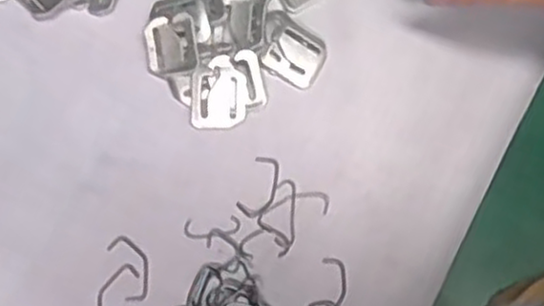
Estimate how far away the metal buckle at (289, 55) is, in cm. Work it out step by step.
Edge pixels: (268, 30), (325, 60)
Physical size: about 4.2 cm
Size in the image = sqrt((325 - 268)^2 + (60 - 30)^2) = 64 px
Focal length: about 740 px
Depth = focal length * physical size / size in the image = 740 * 4.2 / 64 = 48.6 cm
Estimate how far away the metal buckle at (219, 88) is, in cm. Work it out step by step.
Edge pixels: (219, 55), (219, 130)
Physical size: about 4.8 cm
Size in the image = 130 - 55 = 75 px
Depth = focal length * physical size / size in the image = 740 * 4.8 / 75 = 47.4 cm
